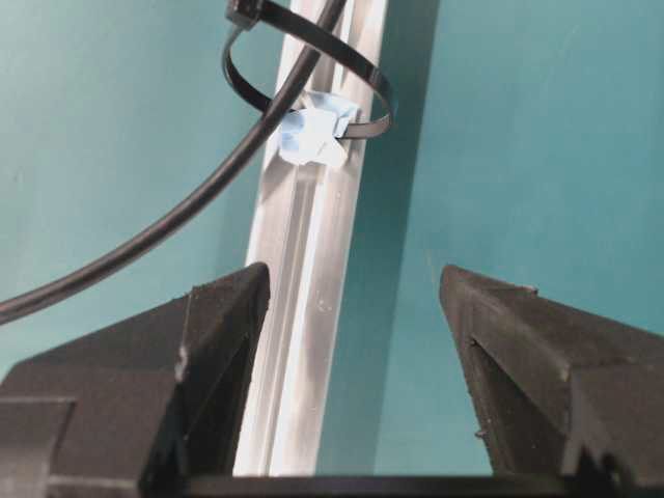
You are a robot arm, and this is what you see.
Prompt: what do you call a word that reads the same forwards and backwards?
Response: a word like that is called a palindrome.

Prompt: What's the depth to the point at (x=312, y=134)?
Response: 20 centimeters

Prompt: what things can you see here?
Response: metal rail, black cable, zip tie, pale-blue piece, dark gripper fingers

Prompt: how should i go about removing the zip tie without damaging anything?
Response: snip it carefully, away from the cable

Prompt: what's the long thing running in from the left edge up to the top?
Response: a black cable

